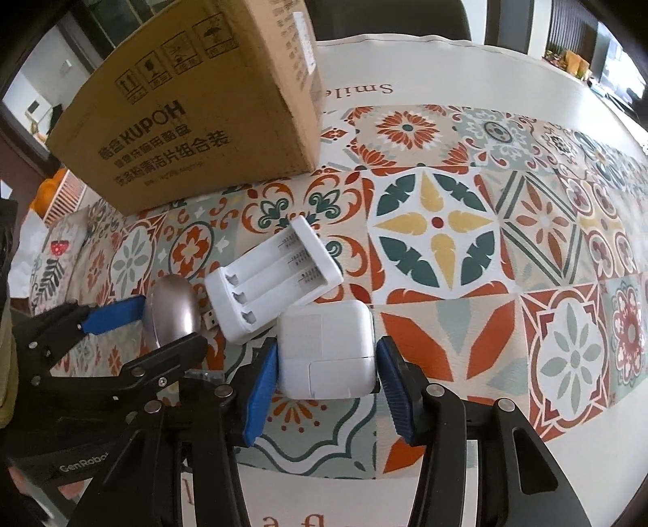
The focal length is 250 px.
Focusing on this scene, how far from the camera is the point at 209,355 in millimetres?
144

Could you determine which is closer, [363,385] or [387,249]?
[363,385]

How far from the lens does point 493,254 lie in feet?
0.425

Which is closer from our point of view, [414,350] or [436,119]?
[414,350]

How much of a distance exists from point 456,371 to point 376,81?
295 mm

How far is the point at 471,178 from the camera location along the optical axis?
150 mm

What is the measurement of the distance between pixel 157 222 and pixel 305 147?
0.166 m

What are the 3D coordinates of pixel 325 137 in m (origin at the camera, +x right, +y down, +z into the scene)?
(-0.002, -0.122, 0.190)

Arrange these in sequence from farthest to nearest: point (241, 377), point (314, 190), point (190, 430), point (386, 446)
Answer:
point (314, 190) > point (386, 446) > point (241, 377) > point (190, 430)

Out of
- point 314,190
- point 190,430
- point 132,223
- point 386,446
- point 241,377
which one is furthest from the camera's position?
point 132,223

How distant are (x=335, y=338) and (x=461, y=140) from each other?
18.9cm

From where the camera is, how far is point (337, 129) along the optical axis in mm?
192

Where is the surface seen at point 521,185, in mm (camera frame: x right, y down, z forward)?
(151, -73, 140)

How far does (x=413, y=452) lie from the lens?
0.104m

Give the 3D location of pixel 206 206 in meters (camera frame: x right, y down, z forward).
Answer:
(-0.105, -0.063, 0.191)

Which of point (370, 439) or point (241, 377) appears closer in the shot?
point (241, 377)

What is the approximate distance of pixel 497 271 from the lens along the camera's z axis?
0.126 m

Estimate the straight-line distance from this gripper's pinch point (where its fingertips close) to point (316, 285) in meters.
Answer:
0.035

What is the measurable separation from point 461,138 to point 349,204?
0.397 ft

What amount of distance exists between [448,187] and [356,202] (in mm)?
67

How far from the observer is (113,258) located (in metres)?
0.204

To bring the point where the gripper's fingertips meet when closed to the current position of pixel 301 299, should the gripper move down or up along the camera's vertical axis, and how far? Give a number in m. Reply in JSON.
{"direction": "up", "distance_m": 0.025}

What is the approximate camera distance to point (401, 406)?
0.254 feet

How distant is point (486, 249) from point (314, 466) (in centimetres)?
16.4

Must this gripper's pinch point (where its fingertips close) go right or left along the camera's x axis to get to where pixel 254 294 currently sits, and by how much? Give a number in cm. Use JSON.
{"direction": "left", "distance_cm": 4.4}

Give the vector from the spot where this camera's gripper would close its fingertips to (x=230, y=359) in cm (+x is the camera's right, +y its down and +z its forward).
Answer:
(-6.1, 1.3, 1.2)

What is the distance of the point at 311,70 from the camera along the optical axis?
0.477 feet
